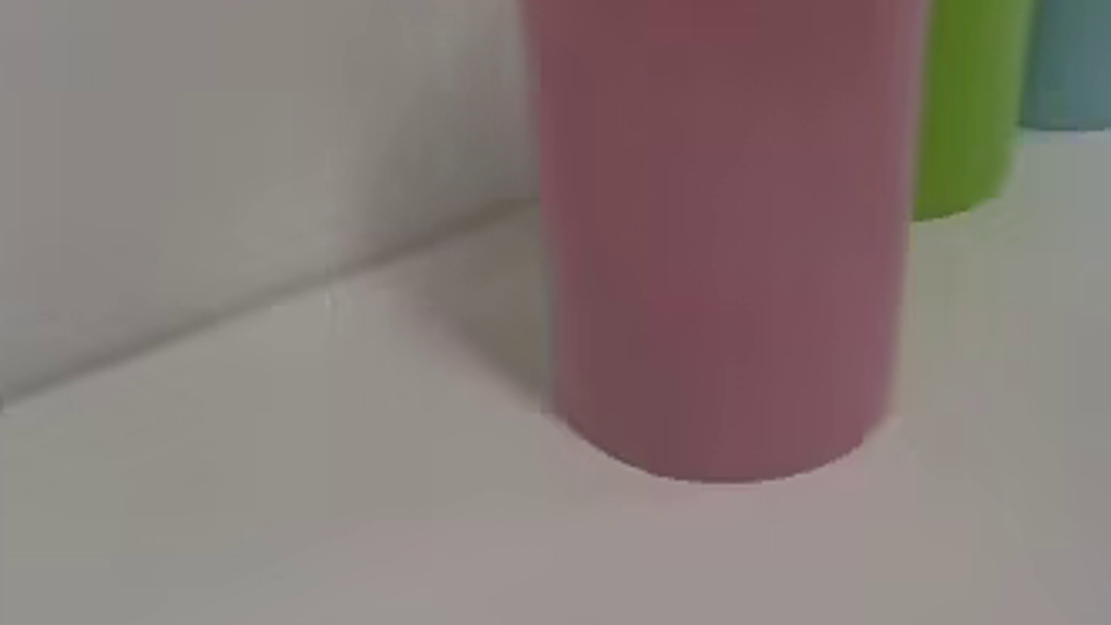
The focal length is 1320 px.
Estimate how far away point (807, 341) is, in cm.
51.4
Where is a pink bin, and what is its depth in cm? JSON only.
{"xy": [726, 92], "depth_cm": 45.2}
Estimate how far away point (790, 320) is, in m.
0.506
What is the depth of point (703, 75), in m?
0.449
